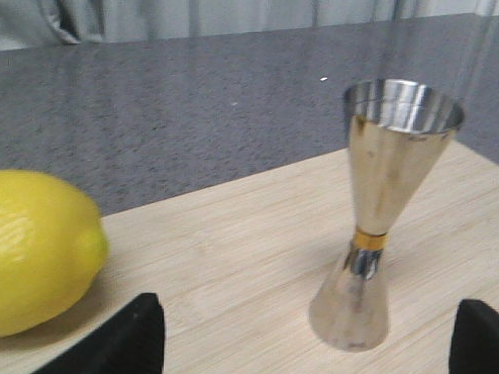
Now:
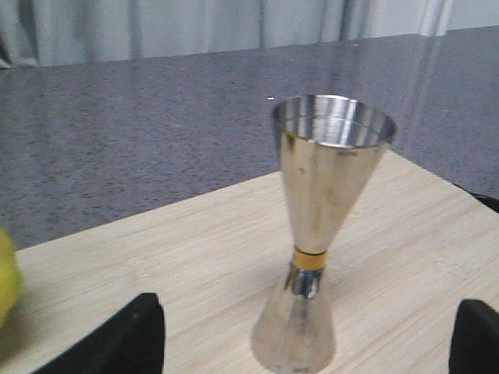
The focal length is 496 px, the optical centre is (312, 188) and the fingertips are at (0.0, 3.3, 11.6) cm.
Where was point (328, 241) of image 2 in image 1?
[389, 224]
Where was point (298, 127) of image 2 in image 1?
[367, 111]
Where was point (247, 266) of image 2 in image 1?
[305, 243]
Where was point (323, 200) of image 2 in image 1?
[388, 184]
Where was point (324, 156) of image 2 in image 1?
[392, 140]
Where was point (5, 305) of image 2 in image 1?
[94, 268]
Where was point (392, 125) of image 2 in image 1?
[461, 113]
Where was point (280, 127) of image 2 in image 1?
[350, 110]
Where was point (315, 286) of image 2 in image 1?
[374, 266]
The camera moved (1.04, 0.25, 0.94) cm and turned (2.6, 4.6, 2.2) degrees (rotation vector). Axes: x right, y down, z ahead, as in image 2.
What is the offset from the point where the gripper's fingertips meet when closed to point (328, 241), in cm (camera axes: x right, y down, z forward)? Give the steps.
Match in image 1: (389, 224)
Lens distortion: small
Corrected for the turn = (389, 224) rotated by (-2.6, -4.6, -2.2) degrees = (351, 244)
Parallax in x = 351 − 328 = 23 px
Pixels from centre = 351 − 312 = 39 px
Depth = (focal length × move right − pixels from centre × move ahead) ÷ parallax = (496 × 1.04 − 39 × 0.94) ÷ 23 = (515.84 − 36.66) ÷ 23 = 479.18 ÷ 23 = 20.8 cm
Right of the camera = (x − centre x) × depth ÷ focal length = (328 − 312) × 20.8 ÷ 496 = 0.7 cm
Down from the camera = (y − centre y) × depth ÷ focal length = (241 − 188) × 20.8 ÷ 496 = 2.2 cm
Offset = (right, down, depth) − fingertips = (0.7, 2.2, 20.8) − (0.0, 3.3, 11.6) = (0.7, -1.1, 9.2) cm
Would closing now pinch that exact spot? no
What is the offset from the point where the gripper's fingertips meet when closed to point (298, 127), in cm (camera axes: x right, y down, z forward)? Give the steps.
Match in image 1: (367, 111)
Lens distortion: small
Corrected for the turn = (367, 111) rotated by (-2.6, -4.6, -2.2) degrees = (324, 133)
Parallax in x = 324 − 298 = 26 px
Pixels from centre = 324 − 312 = 12 px
Depth = (focal length × move right − pixels from centre × move ahead) ÷ parallax = (496 × 1.04 − 12 × 0.94) ÷ 26 = (515.84 − 11.28) ÷ 26 = 504.56 ÷ 26 = 19.4 cm
Right of the camera = (x − centre x) × depth ÷ focal length = (298 − 312) × 19.4 ÷ 496 = -0.5 cm
Down from the camera = (y − centre y) × depth ÷ focal length = (127 − 188) × 19.4 ÷ 496 = -2.4 cm
Offset = (right, down, depth) − fingertips = (-0.5, -2.4, 19.4) − (0.0, 3.3, 11.6) = (-0.5, -5.7, 7.8) cm
Would closing now pinch that exact spot? no
